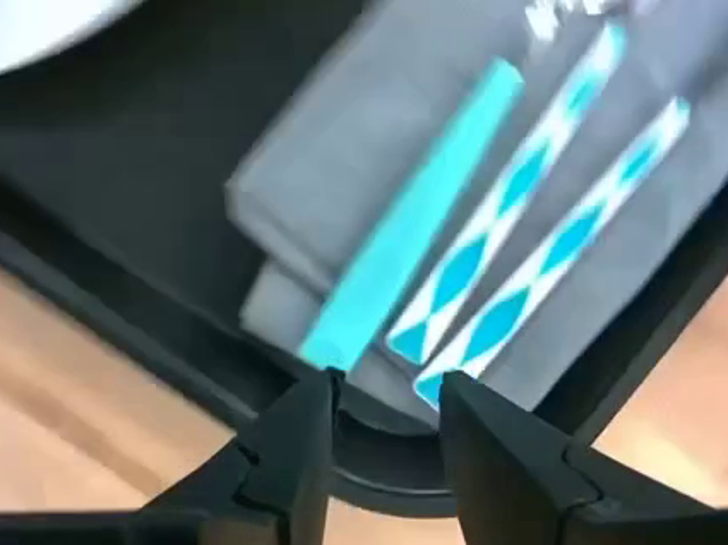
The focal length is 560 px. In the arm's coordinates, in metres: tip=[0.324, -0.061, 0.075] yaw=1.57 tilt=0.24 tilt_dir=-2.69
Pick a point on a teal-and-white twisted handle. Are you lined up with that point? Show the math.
Teal-and-white twisted handle: pixel (482, 336)
Where the gripper would land: (402, 334)
Gap right in the image ≈ 0.025 m
Gap up in the image ≈ -0.001 m
Image right, in the arm's axes = (cos(yaw), sin(yaw)) = (cos(1.57), sin(1.57)) = (0.001, 1.000)
Image up, in the arm's axes = (-sin(yaw), cos(yaw)) = (-1.000, 0.001)
Move = gap right · image right + gap up · image up = 0.025 · (0.001, 1.000) + (-0.001) · (-1.000, 0.001) = (0.001, 0.025) m
New position = tip + move = (0.324, -0.061) + (0.001, 0.025) = (0.325, -0.036) m
Distance to move = √(0.001² + 0.025²) = 0.025 m
Lined up (within 0.02 m)? 0.025 ≥ 0.02, so no
